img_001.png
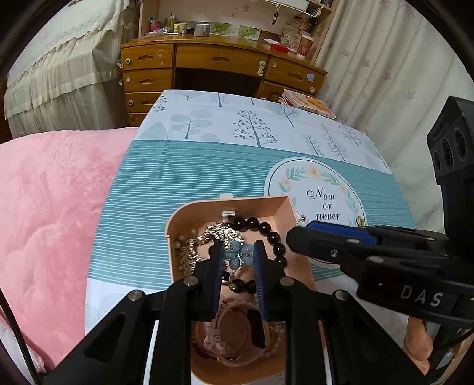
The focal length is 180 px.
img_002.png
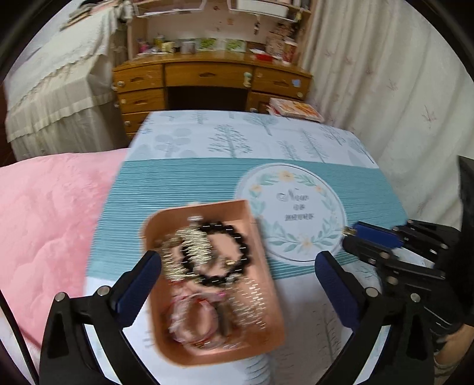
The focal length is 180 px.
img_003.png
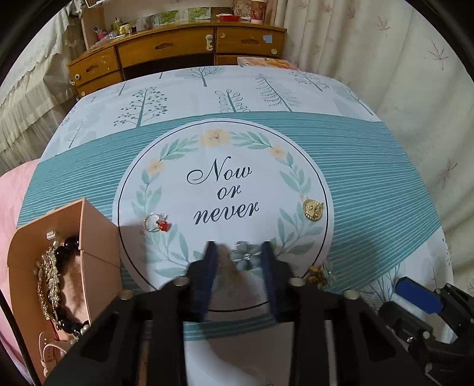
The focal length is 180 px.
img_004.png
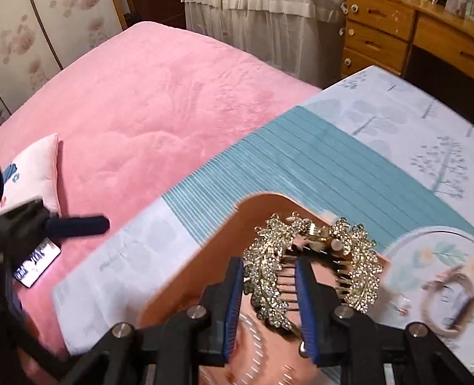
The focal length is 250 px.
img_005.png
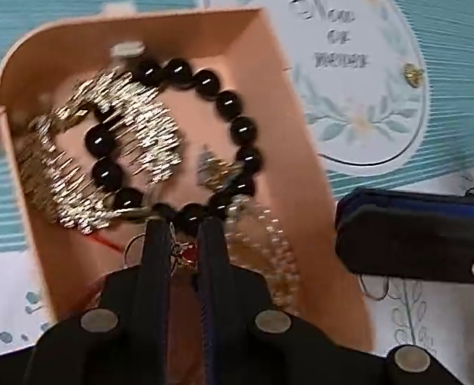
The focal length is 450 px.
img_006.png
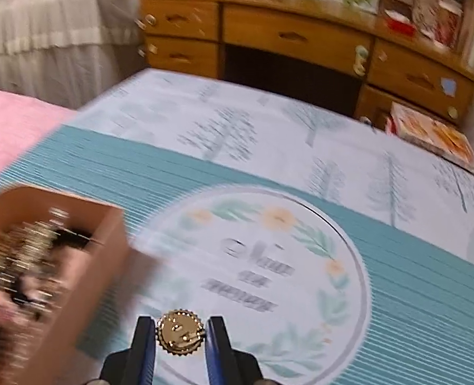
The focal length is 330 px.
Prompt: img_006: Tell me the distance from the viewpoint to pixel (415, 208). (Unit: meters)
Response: Pixel (415, 208) appears at a camera distance of 0.333 meters.

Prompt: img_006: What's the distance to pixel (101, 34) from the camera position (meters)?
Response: As far as I can tell, pixel (101, 34) is 1.097 meters from the camera.

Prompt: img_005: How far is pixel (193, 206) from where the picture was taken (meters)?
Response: Pixel (193, 206) lies at roughly 0.203 meters from the camera.

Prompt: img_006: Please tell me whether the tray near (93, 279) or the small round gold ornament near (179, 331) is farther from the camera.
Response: Of the tray near (93, 279) and the small round gold ornament near (179, 331), the one farther from the camera is the tray.

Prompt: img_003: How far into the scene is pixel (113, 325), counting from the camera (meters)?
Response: Pixel (113, 325) has a depth from the camera of 0.049 meters.

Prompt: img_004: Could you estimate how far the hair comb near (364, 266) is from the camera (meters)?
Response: The camera's distance to the hair comb near (364, 266) comes out to 0.116 meters.

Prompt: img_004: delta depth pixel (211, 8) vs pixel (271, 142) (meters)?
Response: Behind pixel (271, 142), at a greater camera distance, sits pixel (211, 8), by 1.142 meters.

